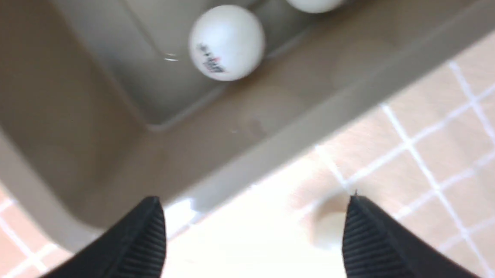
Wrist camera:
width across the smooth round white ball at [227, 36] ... 41 mm
